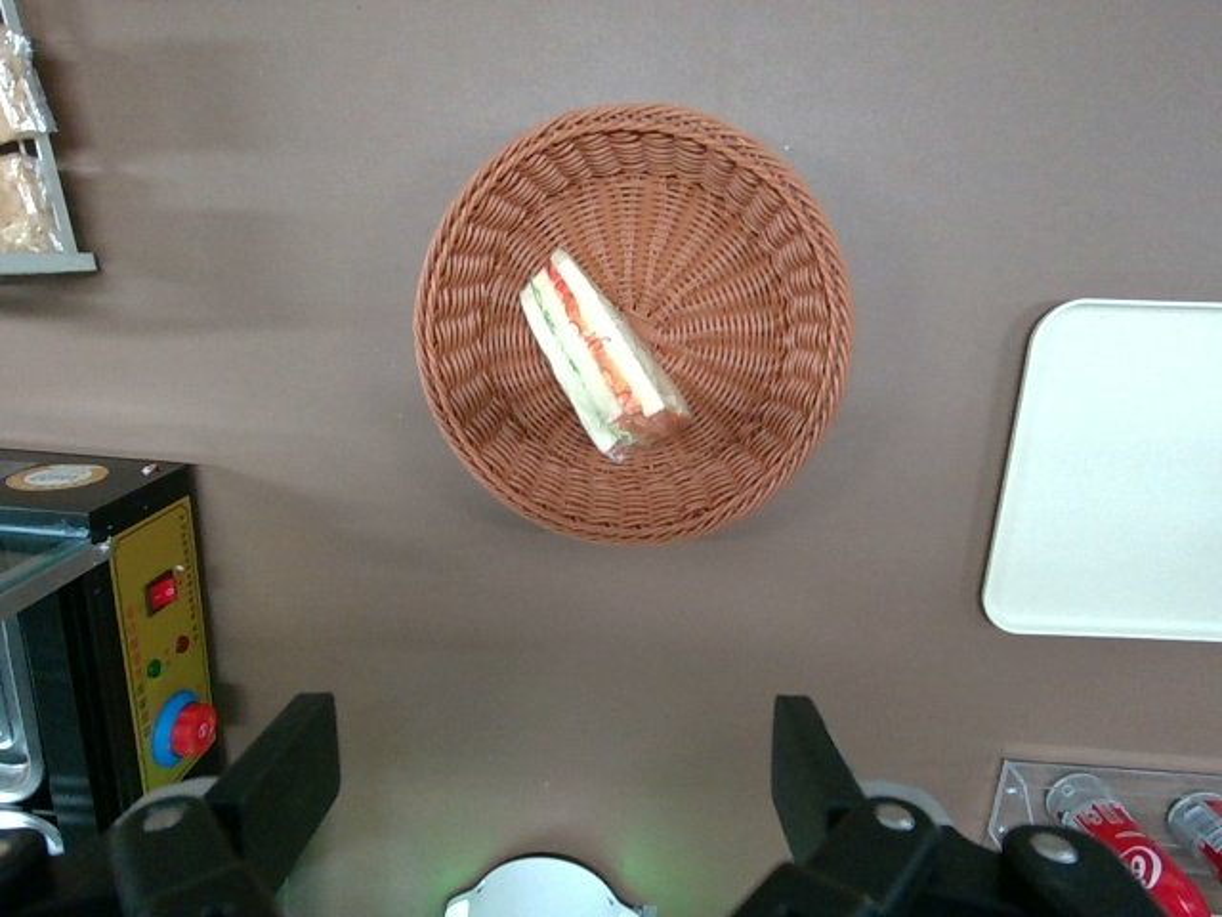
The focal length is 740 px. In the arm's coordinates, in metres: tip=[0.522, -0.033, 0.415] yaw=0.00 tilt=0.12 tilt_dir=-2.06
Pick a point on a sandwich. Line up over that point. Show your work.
Sandwich: pixel (602, 365)
Spot straight below the gripper: (618, 429)
Error right in the picture ≈ -0.011 m
Error up in the picture ≈ 0.034 m
Picture right, in the arm's axes = (cos(yaw), sin(yaw)) = (cos(0.00), sin(0.00)) = (1.000, 0.000)
Picture up, in the arm's axes = (-sin(yaw), cos(yaw)) = (0.000, 1.000)
Move = error right * picture right + error up * picture up = -0.011 * (1.000, 0.000) + 0.034 * (0.000, 1.000) = (-0.011, 0.034) m
Target = tip + move = (0.522, -0.033) + (-0.011, 0.034) = (0.511, 0.001) m
Length of the move = sqrt((-0.011)^2 + 0.034^2) = 0.036 m
Lined up to begin with (within 0.02 m)? 0.036 >= 0.02, so no
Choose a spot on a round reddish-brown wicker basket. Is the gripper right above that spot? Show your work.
Round reddish-brown wicker basket: pixel (764, 230)
Spot straight below the gripper: (618, 429)
Error right in the picture ≈ 0.095 m
Error up in the picture ≈ 0.116 m
Picture right, in the arm's axes = (cos(yaw), sin(yaw)) = (cos(0.00), sin(0.00)) = (1.000, 0.000)
Picture up, in the arm's axes = (-sin(yaw), cos(yaw)) = (0.000, 1.000)
Move = error right * picture right + error up * picture up = 0.095 * (1.000, 0.000) + 0.116 * (0.000, 1.000) = (0.095, 0.116) m
Target = tip + move = (0.522, -0.033) + (0.095, 0.116) = (0.617, 0.083) m
Length of the move = sqrt(0.095^2 + 0.116^2) = 0.150 m
Lined up (within 0.02 m)? 0.150 >= 0.02, so no
